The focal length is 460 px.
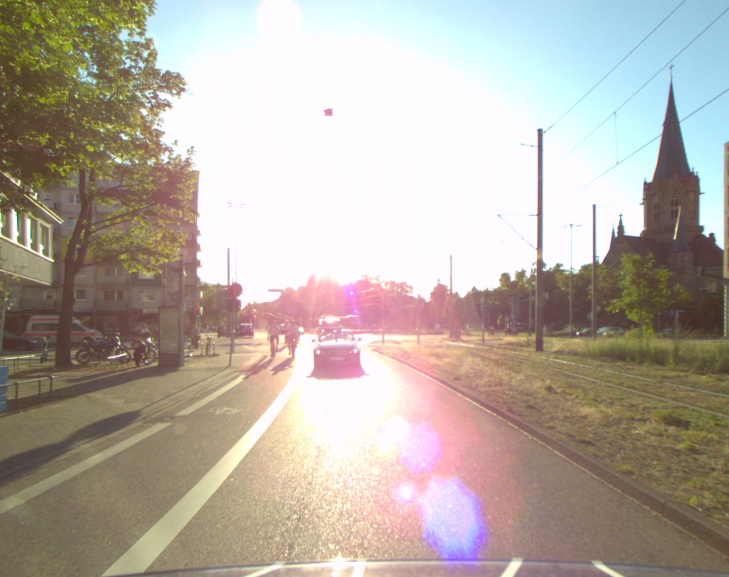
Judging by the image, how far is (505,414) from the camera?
761cm

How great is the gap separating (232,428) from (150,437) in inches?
50.5

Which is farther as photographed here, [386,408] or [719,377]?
[719,377]

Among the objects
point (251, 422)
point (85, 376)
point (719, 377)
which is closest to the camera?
point (251, 422)

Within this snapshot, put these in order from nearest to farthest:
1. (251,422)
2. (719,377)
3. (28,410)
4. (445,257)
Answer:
(251,422), (28,410), (719,377), (445,257)

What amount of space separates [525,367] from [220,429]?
11.0m

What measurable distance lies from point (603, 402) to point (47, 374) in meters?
17.0

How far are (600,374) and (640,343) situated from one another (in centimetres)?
520

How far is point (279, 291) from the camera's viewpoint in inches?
2431

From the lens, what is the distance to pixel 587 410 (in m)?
7.87

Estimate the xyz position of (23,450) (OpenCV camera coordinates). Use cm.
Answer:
(-484, 229, 629)

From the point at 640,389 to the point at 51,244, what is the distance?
102 feet

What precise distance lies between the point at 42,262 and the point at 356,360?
20.8 meters

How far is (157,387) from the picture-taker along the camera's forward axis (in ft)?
40.9

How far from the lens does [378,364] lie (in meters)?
17.9

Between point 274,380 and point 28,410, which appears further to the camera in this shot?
point 274,380

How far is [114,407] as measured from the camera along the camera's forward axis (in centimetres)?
954

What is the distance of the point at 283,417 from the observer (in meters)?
8.40

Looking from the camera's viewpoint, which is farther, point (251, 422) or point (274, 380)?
point (274, 380)

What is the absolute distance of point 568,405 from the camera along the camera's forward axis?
27.8ft

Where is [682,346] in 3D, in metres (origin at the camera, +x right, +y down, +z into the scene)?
(9.73, 1.84, 14.10)

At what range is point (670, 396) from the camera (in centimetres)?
943

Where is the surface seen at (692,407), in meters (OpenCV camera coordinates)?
(5.99, 2.19, 8.30)
